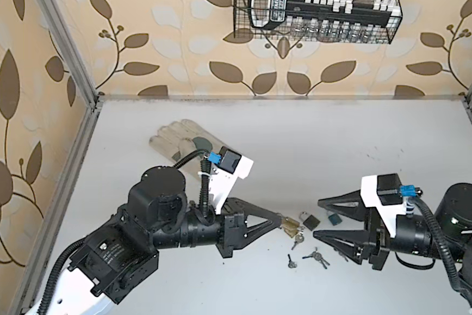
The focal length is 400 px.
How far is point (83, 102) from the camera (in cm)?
125.1
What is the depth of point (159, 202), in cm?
49.1
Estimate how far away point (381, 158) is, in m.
1.09
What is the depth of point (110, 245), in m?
0.49
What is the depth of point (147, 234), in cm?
50.1
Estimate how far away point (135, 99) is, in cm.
123.3
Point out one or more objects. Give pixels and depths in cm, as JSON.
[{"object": "black padlock loose keys", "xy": [317, 255], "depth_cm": 90.7}]
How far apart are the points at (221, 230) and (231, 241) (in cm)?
2.7
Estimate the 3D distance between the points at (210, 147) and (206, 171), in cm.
53.9
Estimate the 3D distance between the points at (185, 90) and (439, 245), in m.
0.97
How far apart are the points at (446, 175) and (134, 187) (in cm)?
86.0
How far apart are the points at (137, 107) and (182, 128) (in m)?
0.19
